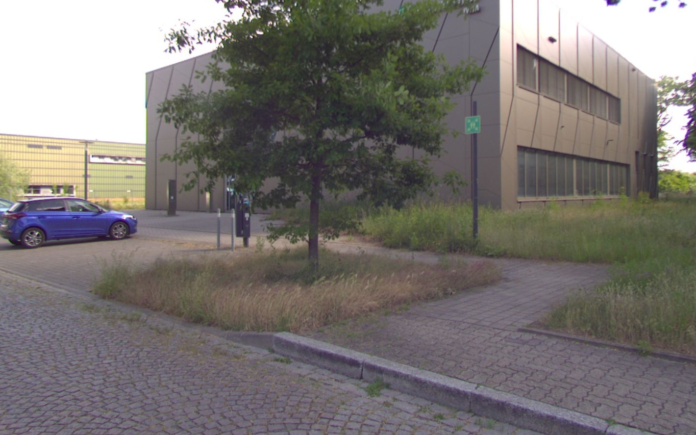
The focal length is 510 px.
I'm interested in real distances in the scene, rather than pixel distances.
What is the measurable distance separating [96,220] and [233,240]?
15.1ft

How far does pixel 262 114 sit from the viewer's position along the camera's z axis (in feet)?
27.1

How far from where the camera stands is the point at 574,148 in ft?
83.9

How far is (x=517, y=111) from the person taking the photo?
20.5m

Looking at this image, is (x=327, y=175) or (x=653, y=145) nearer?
(x=327, y=175)

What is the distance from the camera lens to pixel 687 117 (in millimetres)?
46027

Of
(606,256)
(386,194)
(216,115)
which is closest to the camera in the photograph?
(216,115)

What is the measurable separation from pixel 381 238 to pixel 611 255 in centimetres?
614

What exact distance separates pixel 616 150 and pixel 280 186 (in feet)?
98.1

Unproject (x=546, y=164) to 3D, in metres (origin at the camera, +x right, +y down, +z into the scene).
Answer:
(21.76, -5.69, 56.06)

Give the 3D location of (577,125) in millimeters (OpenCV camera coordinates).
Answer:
(11787, -4585, 26035)

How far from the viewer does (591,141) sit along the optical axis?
2789cm

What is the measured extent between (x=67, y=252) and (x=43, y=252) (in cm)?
101

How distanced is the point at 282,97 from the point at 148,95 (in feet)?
109

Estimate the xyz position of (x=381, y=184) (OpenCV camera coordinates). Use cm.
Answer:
(54, -51, 809)

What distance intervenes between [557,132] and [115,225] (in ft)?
63.7

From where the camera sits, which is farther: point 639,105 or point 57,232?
point 639,105

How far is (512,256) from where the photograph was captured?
1131 centimetres

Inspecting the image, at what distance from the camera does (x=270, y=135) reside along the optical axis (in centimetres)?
929

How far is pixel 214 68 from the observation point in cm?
779

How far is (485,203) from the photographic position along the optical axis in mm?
19665

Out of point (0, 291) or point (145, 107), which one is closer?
point (0, 291)

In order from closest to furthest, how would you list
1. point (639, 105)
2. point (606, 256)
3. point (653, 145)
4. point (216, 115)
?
point (216, 115)
point (606, 256)
point (639, 105)
point (653, 145)
